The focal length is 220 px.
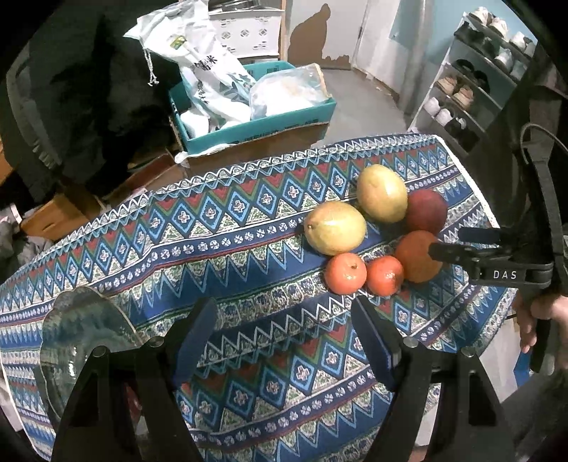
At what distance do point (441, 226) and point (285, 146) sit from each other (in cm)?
37.4

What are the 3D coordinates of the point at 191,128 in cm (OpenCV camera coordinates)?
(-19.9, -24.3, 40.3)

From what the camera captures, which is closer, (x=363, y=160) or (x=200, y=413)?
(x=200, y=413)

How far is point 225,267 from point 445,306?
304 mm

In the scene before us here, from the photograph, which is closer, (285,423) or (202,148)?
(285,423)

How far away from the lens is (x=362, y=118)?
3.303 ft

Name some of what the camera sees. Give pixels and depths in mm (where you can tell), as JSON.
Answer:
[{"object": "cardboard box", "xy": [255, 145], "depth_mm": 423}, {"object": "glass plate", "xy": [85, 319]}, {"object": "shoe rack", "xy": [473, 70]}, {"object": "counter", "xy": [249, 228], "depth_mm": 257}, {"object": "teal bin", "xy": [260, 122], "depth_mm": 375}]

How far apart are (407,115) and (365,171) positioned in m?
1.345

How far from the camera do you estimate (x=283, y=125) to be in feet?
1.344

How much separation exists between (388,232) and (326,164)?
0.434 feet

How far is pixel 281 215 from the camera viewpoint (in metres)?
0.271

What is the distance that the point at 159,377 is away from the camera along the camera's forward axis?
0.053 m

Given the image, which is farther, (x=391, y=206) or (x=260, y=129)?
(x=260, y=129)

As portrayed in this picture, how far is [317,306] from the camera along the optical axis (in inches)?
9.11

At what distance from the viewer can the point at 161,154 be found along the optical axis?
0.590 metres

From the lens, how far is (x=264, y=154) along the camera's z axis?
46.1 cm

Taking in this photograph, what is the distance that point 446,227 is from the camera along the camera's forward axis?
0.297 m

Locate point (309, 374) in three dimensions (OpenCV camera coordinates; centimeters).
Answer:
(2.8, 14.0, 19.5)
